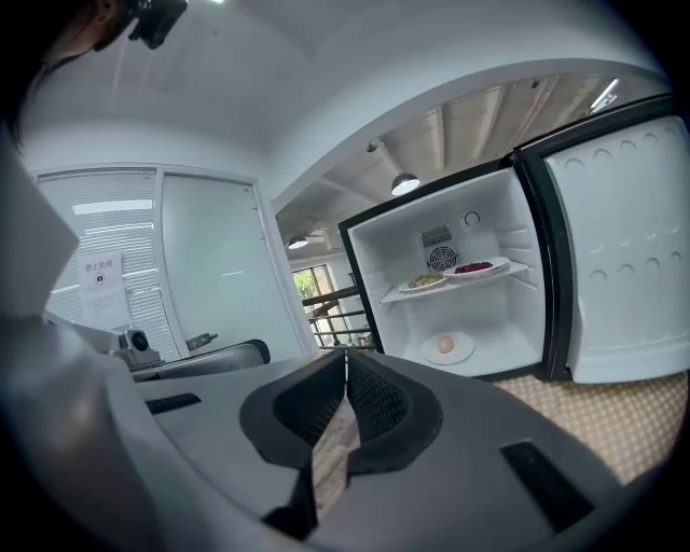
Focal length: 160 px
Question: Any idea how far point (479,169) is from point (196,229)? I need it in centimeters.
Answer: 162.0 cm

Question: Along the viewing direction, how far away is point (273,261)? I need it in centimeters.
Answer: 150.7 cm

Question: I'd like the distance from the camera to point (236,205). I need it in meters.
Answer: 1.323 m

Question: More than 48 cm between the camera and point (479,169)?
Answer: no

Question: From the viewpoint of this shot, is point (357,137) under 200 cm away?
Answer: yes

